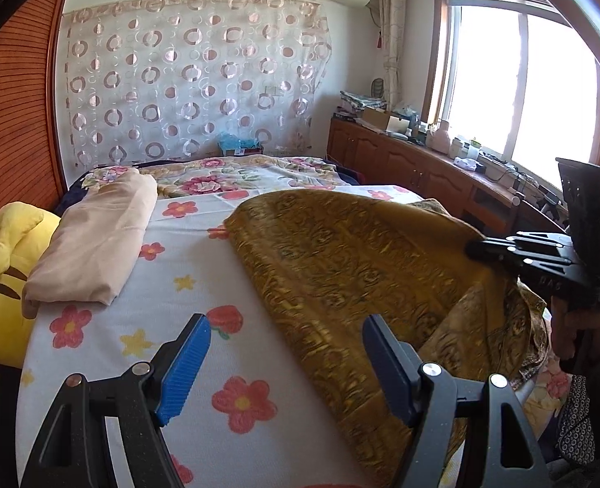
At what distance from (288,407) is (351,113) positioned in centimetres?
218.9

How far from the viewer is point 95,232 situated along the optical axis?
8.57 inches

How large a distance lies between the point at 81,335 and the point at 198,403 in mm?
127

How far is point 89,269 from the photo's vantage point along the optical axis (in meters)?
0.18

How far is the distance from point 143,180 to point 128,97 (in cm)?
174.8

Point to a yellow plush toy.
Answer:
(4, 291)

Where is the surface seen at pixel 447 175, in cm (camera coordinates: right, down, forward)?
(84.2, -39.3, 123.9)

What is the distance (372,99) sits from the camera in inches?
74.29

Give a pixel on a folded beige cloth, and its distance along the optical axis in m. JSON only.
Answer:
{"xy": [99, 241], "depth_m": 0.210}

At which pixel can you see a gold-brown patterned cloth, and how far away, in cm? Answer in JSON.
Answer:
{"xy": [334, 266], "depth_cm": 24.4}

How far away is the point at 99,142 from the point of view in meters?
1.39

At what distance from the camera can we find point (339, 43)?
5.676 ft

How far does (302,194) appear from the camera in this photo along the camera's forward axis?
0.30 meters

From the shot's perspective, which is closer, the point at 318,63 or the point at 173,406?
the point at 173,406

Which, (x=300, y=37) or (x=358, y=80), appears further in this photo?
(x=358, y=80)

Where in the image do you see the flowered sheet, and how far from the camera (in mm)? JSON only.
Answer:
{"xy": [210, 390], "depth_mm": 148}

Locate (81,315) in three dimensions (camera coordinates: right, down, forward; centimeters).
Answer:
(-20.5, 6.5, 16.6)

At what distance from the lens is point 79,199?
2.419 feet

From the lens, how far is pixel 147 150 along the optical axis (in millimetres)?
1630

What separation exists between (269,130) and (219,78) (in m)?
0.62

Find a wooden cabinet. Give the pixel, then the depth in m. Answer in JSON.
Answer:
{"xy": [416, 175], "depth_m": 1.442}

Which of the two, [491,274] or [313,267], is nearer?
[491,274]
